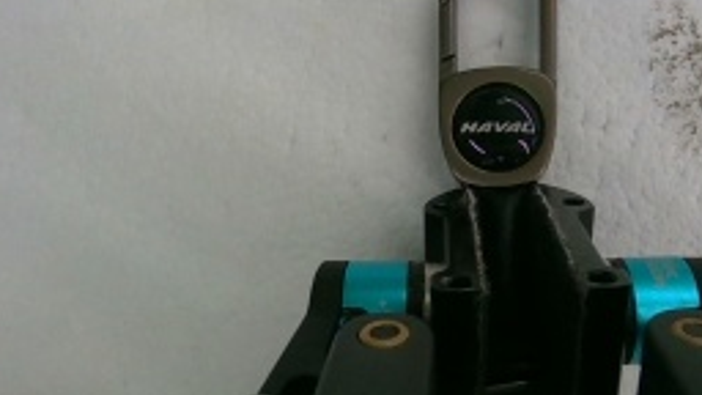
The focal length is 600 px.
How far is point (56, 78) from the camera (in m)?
0.111
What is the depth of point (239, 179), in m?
0.111
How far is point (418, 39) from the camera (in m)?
0.112
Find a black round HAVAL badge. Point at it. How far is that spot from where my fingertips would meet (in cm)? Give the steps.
Where the fingertips would meet: pixel (487, 251), depth ≈ 11.2 cm
Black round HAVAL badge: pixel (500, 113), depth ≈ 8.8 cm
Forward = object depth - fingertip depth = 8.8 - 11.2 = -2.4 cm
Right of the fingertips ≈ 0.0 cm
Down from the fingertips ≈ -2.2 cm
Straight-line distance = √(forward² + right² + down²) = √((-2.4)² + 0.0² + (-2.2)²) = 3.3 cm
